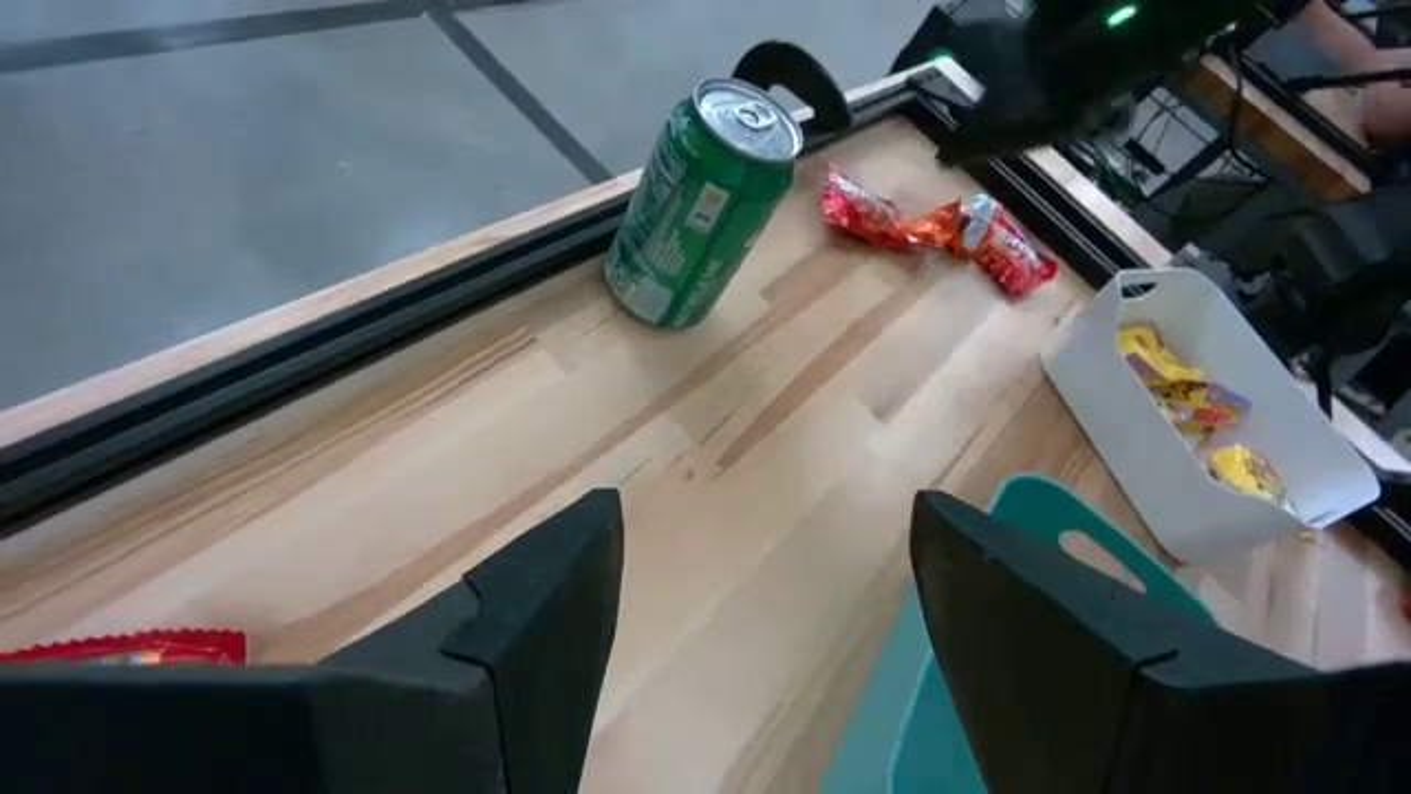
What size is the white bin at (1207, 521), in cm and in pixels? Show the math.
True span ≈ 18.2 cm
Opposite edges: (1093, 299), (1288, 533)
Span in pixels = √((1288 − 1093)² + (533 − 299)²) = 305 px
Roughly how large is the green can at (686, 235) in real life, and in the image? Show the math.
True span ≈ 12.7 cm
Opposite edges: (644, 320), (760, 90)
Span in pixels = √((760 − 644)² + (320 − 90)²) = 258 px
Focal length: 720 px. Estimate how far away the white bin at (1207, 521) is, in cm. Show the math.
Distance from the camera = focal length × true span ÷ span in pixels = 720 × 18.2 ÷ 305 = 43.0 cm
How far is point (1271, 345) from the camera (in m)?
0.575
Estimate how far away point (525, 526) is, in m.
0.306
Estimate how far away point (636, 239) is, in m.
0.357
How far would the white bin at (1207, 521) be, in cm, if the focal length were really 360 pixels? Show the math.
Distance from the camera = focal length × true span ÷ span in pixels = 360 × 18.2 ÷ 305 = 21.5 cm
